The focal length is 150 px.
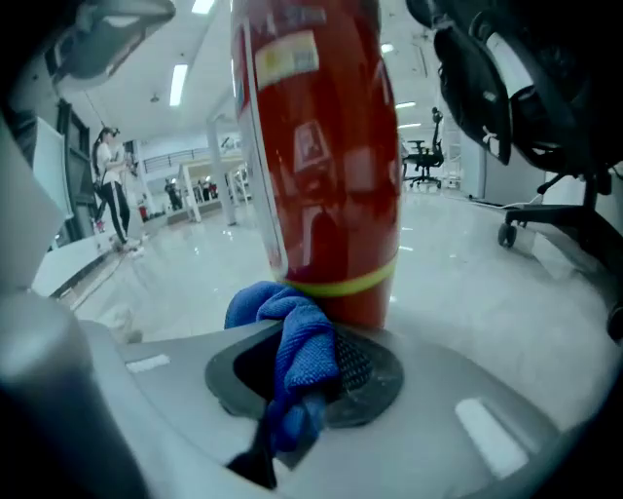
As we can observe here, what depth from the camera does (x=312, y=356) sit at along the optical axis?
6.4 cm

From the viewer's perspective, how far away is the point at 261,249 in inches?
18.09

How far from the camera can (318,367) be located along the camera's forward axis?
0.06m

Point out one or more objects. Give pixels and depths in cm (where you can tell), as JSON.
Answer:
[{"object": "cloth", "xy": [298, 356], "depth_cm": 6.6}, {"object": "red cylinder", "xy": [320, 146]}]
